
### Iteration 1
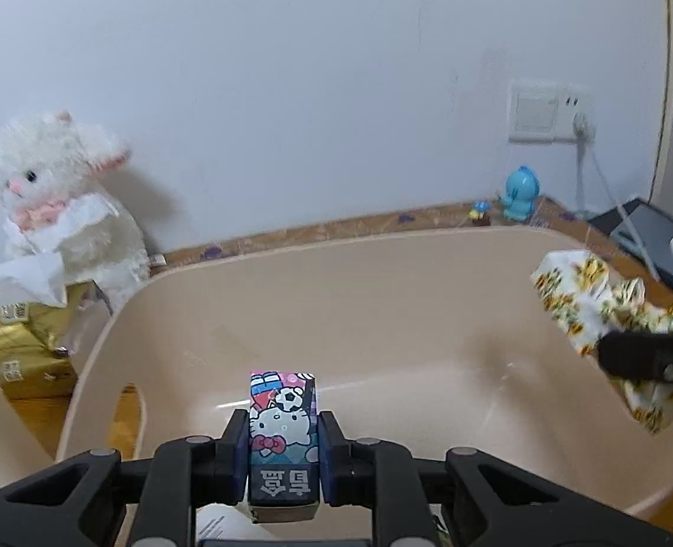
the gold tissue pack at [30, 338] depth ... 32.0 cm
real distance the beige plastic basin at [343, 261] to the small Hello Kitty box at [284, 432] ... 17.4 cm

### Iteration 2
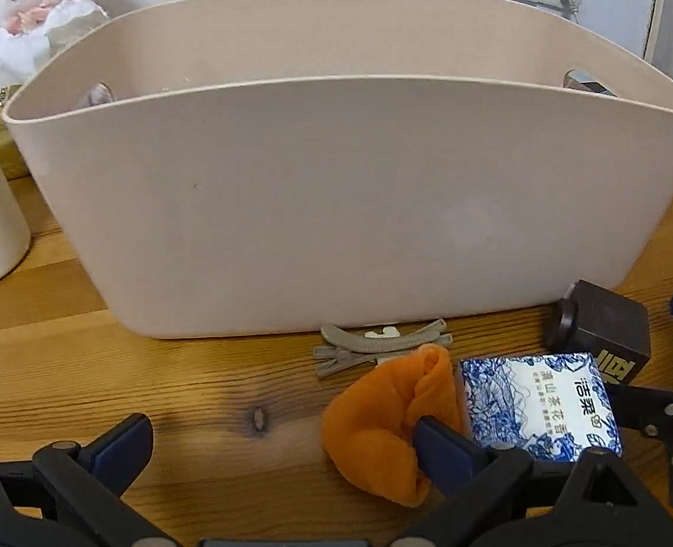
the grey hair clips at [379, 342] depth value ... 18.3 cm

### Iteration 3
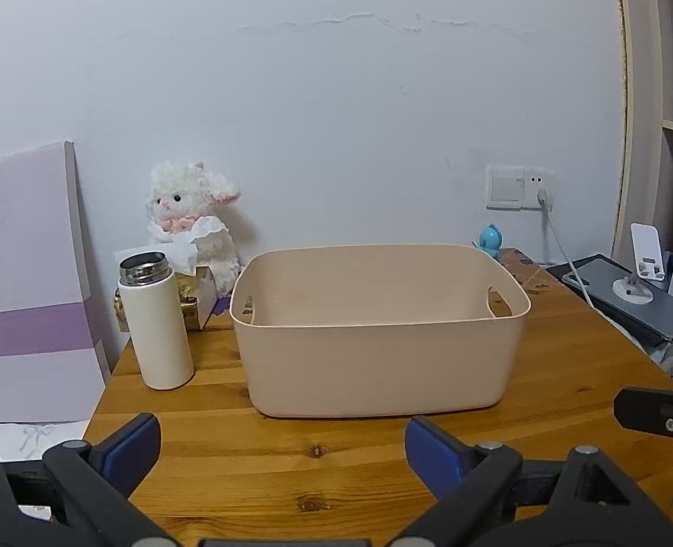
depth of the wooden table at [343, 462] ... 38.4 cm
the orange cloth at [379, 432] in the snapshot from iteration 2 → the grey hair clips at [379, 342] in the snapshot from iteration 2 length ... 4.7 cm
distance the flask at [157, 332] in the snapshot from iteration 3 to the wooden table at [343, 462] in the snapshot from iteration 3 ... 24.6 cm
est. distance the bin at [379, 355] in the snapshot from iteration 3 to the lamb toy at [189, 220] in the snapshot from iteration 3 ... 43.2 cm
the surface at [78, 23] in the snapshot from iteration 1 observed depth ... 37.3 cm
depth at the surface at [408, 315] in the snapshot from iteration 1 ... 31.4 cm
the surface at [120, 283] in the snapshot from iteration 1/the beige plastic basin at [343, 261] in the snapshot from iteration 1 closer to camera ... The beige plastic basin at [343, 261] in the snapshot from iteration 1
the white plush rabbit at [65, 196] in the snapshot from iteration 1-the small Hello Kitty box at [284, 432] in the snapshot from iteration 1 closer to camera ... The small Hello Kitty box
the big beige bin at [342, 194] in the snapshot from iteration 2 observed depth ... 13.4 cm
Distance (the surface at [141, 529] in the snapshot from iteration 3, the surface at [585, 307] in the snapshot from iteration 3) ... 75.6 cm
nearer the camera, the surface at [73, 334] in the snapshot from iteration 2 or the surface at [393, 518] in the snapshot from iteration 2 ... The surface at [393, 518] in the snapshot from iteration 2
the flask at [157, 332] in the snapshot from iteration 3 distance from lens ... 45.7 cm
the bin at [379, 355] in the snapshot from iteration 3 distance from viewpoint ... 39.1 cm
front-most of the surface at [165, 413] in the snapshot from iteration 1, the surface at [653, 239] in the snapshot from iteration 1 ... The surface at [165, 413] in the snapshot from iteration 1
